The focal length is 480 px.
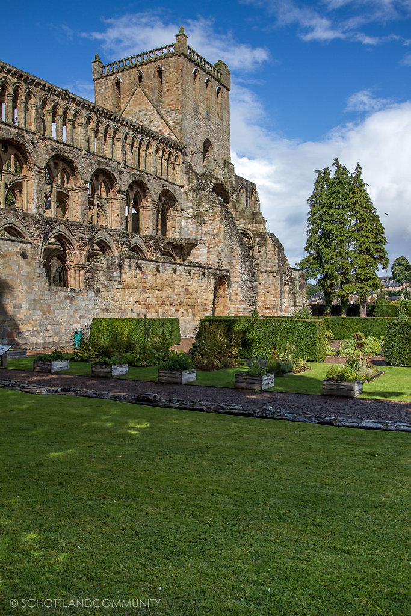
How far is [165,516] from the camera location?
11.6 feet

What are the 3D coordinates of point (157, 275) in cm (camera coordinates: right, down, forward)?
(-220, -152, 2211)

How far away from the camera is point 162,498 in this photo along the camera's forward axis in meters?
3.85

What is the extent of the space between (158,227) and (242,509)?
108ft

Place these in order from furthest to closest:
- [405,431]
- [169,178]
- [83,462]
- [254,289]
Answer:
[169,178] → [254,289] → [405,431] → [83,462]

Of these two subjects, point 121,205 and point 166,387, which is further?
point 121,205

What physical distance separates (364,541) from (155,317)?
56.5 feet

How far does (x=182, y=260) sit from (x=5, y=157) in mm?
12283

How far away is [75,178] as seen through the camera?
93.7 feet

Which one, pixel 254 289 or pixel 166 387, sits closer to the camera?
pixel 166 387

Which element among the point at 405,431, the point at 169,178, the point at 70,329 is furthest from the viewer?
the point at 169,178

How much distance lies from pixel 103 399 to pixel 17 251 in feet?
31.9

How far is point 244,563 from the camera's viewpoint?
2.92 metres

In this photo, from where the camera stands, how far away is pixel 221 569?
9.32 ft

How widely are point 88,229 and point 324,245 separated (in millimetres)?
20134

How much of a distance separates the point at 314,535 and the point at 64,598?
1675 millimetres

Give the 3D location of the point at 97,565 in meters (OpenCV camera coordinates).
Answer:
(-0.65, 1.54, 2.87)

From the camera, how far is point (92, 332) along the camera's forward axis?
16.2 m

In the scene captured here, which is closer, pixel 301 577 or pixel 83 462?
pixel 301 577

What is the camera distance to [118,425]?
6469 millimetres

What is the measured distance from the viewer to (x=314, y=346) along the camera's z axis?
15398 mm

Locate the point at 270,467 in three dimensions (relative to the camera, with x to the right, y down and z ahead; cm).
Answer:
(64, 157, 469)

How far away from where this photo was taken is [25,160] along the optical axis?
25.8 metres
